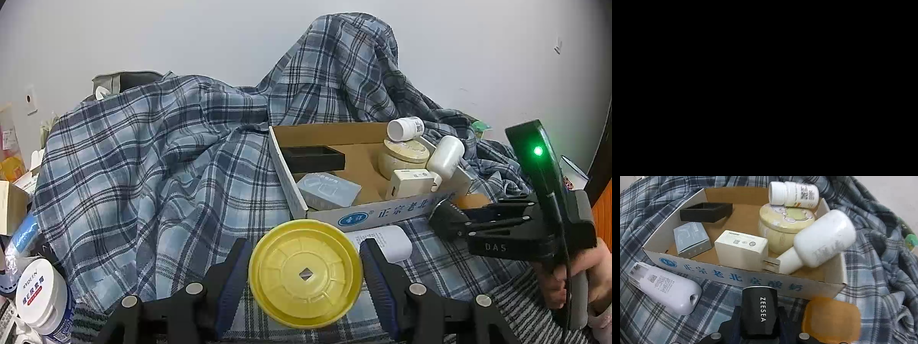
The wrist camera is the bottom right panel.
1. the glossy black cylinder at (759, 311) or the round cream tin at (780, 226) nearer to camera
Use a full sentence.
Comparing the glossy black cylinder at (759, 311) and the round cream tin at (780, 226), the smaller distance from the camera belongs to the glossy black cylinder.
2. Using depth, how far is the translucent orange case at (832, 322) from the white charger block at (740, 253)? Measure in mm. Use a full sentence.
The direct distance between the translucent orange case at (832, 322) and the white charger block at (740, 253) works out to 104 millimeters.
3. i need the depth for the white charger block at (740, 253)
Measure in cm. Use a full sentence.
Measured from the camera, the white charger block at (740, 253) is 12.1 centimeters away.
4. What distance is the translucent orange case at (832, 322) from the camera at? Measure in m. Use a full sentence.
The translucent orange case at (832, 322) appears at a camera distance of 0.105 meters.
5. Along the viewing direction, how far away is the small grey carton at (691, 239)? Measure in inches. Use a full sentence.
The small grey carton at (691, 239) sits 6.4 inches from the camera.
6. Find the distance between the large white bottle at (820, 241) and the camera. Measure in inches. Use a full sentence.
The range from the camera to the large white bottle at (820, 241) is 4.3 inches.
